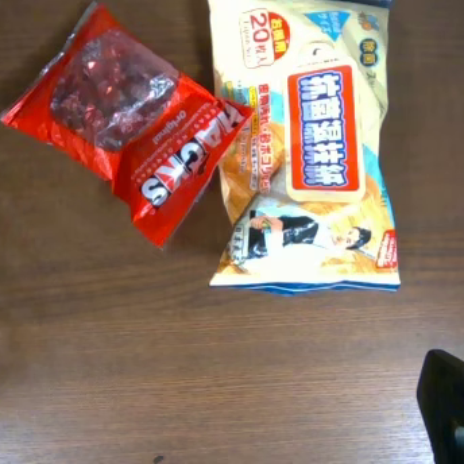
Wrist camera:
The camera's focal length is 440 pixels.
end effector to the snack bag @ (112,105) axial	23.3 cm
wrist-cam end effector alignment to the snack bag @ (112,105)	Left 6.4 cm and up 1.2 cm
